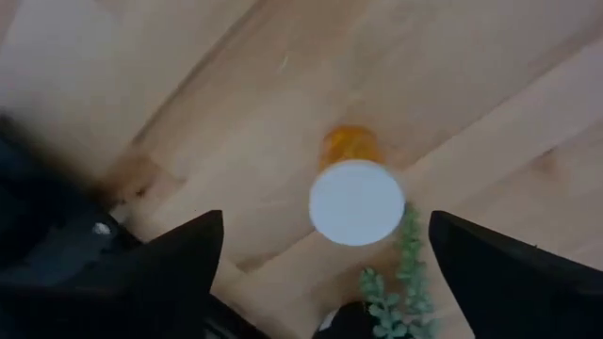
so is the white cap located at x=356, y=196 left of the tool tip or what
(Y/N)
N
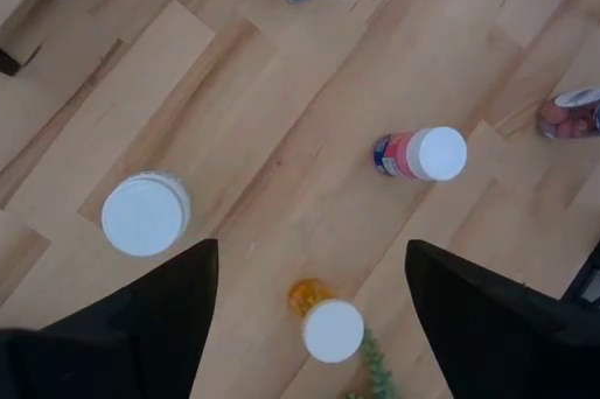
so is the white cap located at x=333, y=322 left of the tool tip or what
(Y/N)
N
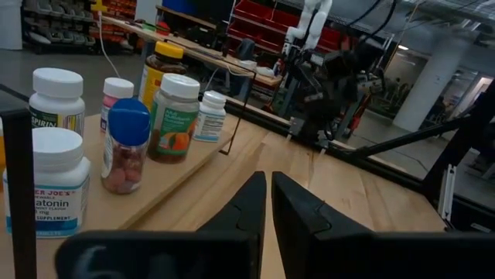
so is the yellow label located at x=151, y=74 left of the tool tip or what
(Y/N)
Y
